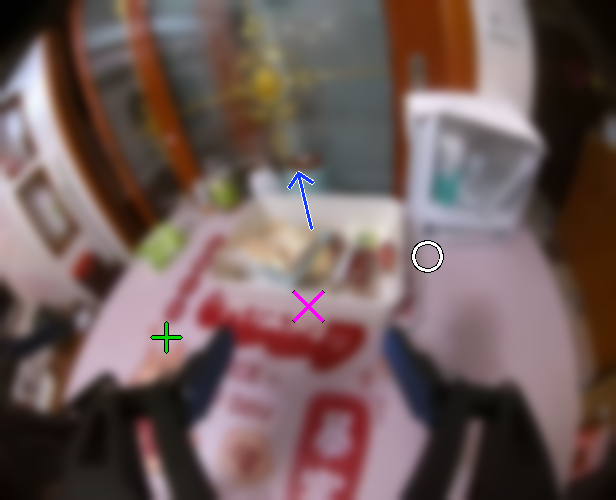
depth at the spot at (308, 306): 353 mm
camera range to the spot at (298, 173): 501 mm
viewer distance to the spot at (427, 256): 440 mm
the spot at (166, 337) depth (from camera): 398 mm
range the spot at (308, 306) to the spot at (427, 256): 271 mm
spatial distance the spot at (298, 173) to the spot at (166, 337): 452 mm
